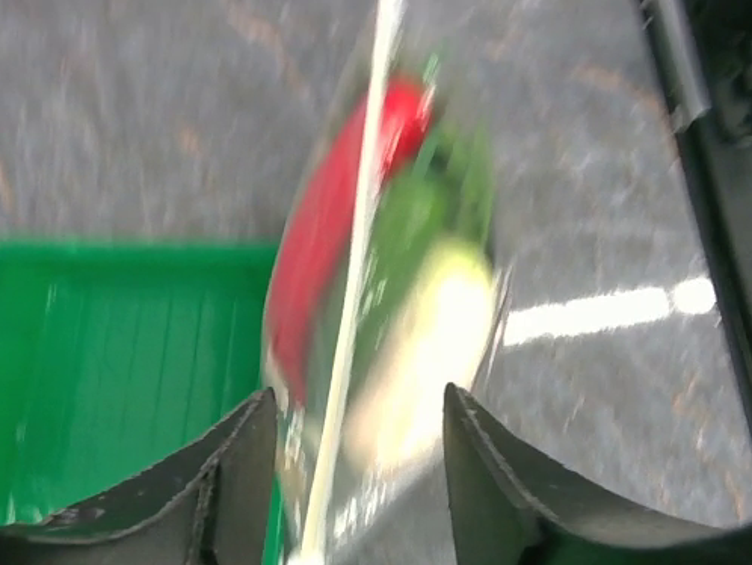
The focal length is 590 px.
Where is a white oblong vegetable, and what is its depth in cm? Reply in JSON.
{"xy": [435, 345], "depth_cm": 25.3}
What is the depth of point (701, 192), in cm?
42.5
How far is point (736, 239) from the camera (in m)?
0.407
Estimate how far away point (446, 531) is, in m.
0.401
